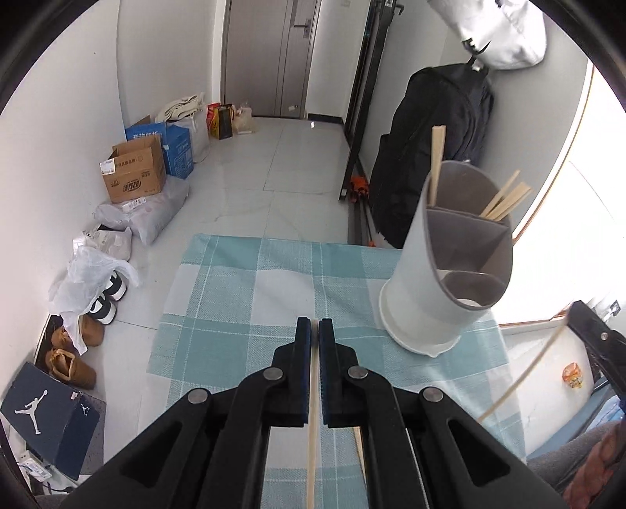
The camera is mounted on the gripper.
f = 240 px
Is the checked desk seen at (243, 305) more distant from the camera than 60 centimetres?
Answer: no
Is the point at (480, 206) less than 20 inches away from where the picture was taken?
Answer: yes
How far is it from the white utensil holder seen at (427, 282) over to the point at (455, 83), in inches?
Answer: 16.0 inches
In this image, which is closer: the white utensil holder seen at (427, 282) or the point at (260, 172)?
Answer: the white utensil holder seen at (427, 282)
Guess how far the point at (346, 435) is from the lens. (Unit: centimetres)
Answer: 17.9 centimetres
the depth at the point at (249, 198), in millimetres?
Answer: 1080 millimetres
